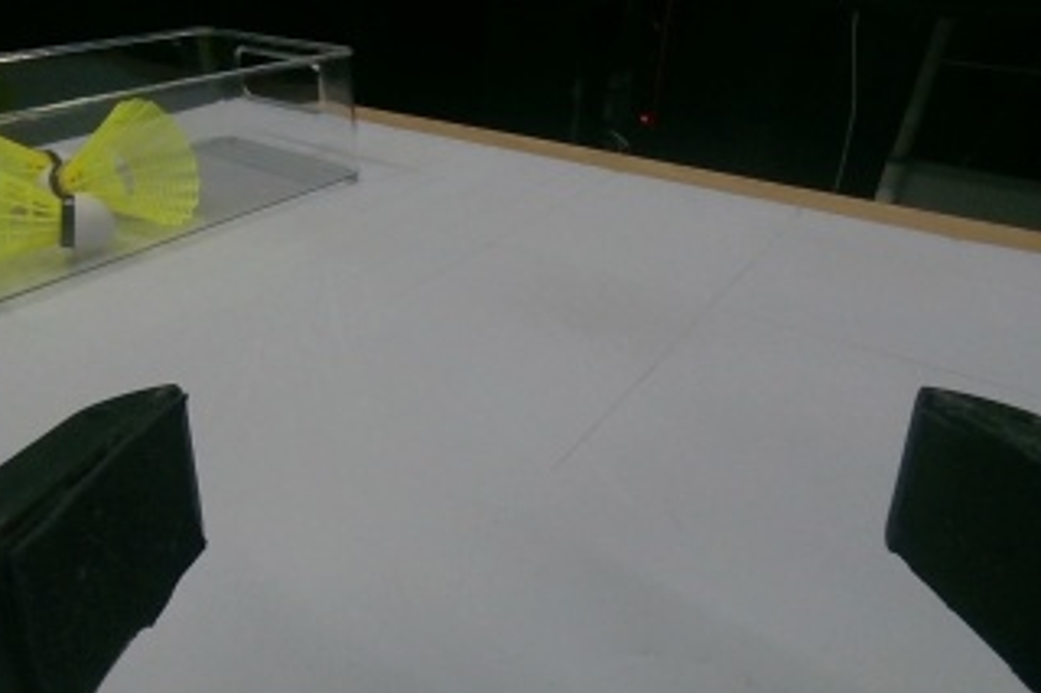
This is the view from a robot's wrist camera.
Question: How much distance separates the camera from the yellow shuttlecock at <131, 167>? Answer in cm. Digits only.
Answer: 33.3

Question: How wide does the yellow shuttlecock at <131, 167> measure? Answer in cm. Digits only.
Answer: 5.7

